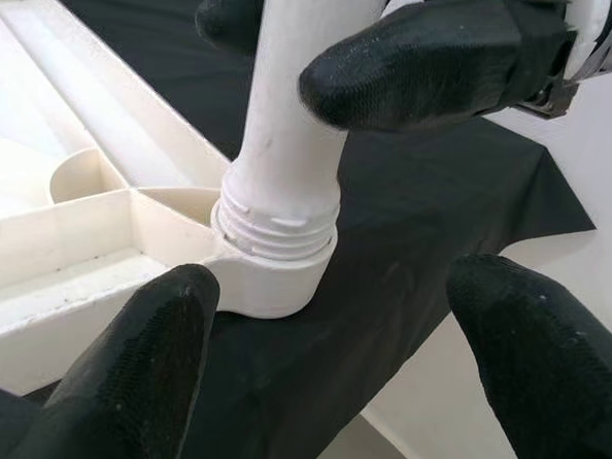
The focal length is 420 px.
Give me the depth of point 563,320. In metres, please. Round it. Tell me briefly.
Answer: About 0.07m.
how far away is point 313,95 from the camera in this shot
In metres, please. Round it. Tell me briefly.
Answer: Somewhere near 0.09m.
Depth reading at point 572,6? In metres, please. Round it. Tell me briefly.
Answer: Depth: 0.12m.
